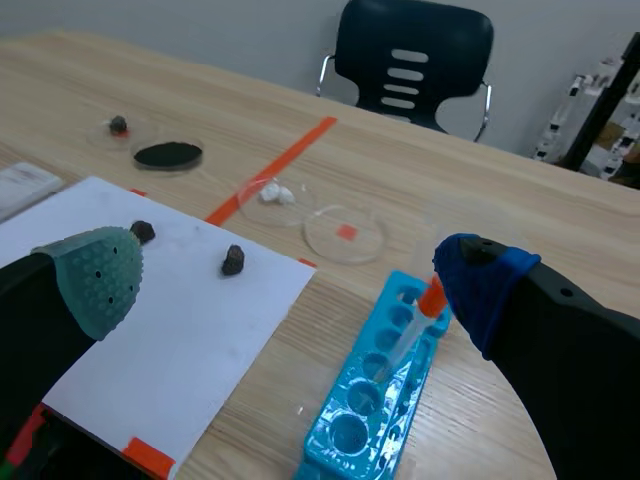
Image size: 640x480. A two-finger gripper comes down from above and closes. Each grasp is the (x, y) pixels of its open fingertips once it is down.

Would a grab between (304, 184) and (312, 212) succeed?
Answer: No

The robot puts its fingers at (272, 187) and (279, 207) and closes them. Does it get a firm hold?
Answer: Yes

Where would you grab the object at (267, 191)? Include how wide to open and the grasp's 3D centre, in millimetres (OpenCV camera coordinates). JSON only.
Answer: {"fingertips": [[254, 196], [299, 197]], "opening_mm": 53, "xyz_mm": [-57, -47, 458]}

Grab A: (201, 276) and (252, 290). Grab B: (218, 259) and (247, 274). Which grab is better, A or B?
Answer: B

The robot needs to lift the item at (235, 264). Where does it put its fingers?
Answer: [[217, 259], [253, 272]]

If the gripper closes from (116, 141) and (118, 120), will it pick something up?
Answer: Yes

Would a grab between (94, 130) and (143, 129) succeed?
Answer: Yes

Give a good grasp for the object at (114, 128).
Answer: [[106, 125], [132, 135]]

